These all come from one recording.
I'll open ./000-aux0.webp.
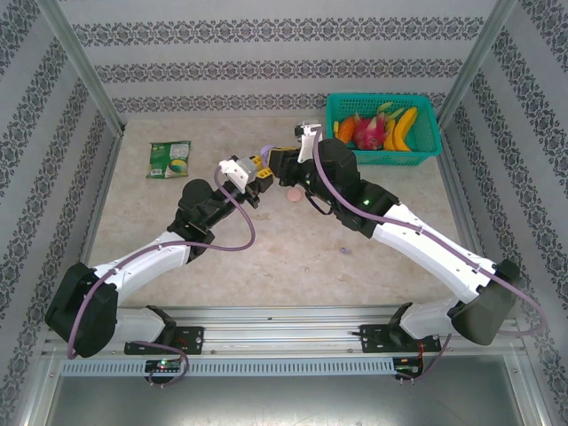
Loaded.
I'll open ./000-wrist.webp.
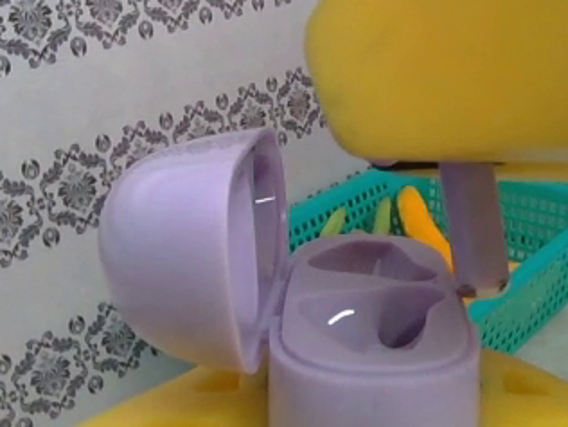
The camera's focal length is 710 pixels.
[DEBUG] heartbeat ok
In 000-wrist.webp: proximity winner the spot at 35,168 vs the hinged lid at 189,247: The hinged lid at 189,247.
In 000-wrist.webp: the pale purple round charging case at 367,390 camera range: 61 mm.
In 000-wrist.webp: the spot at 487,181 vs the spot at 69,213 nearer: The spot at 487,181.
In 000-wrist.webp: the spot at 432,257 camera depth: 86 mm.
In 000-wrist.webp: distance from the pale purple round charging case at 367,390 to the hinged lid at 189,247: 20 mm.
